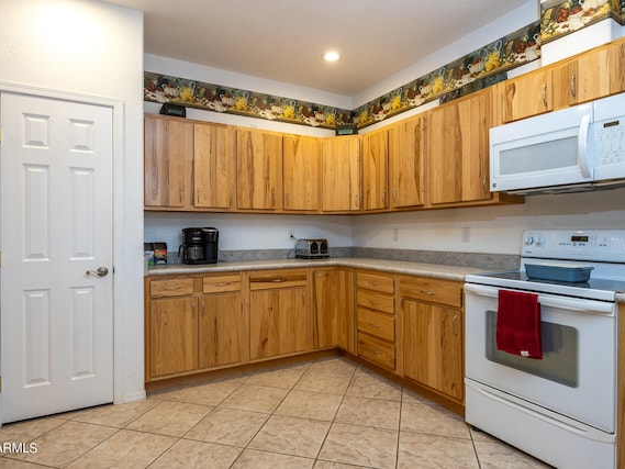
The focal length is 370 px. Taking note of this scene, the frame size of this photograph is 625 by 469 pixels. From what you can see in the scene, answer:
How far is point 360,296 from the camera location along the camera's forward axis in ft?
10.9

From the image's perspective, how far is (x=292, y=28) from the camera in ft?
9.49

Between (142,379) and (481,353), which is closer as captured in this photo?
(481,353)

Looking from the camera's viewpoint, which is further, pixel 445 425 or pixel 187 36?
pixel 187 36

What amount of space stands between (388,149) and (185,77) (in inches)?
79.6

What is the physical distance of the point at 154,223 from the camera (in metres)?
3.31

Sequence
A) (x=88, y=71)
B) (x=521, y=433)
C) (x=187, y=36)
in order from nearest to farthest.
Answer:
(x=521, y=433), (x=88, y=71), (x=187, y=36)

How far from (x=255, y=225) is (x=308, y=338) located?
4.12ft

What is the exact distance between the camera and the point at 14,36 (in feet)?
7.56

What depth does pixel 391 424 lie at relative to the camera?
2.32m

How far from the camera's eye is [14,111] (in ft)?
7.56

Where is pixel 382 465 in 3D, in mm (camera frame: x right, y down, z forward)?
(363, 1190, 1904)

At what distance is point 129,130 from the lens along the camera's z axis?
263 cm

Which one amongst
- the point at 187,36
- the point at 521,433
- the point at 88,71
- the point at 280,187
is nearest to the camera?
the point at 521,433

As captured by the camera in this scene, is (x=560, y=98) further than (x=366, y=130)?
No

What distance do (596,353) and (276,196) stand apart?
105 inches

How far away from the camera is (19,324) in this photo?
2322 mm

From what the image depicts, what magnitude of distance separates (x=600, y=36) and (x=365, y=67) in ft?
6.45

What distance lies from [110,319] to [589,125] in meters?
3.12

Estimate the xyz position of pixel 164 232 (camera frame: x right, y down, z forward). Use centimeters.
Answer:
(-135, -2, 335)

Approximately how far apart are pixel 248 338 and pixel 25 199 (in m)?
1.89

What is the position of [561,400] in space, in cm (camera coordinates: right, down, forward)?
(121, 80, 179)

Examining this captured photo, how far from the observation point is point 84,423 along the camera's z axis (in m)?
2.33
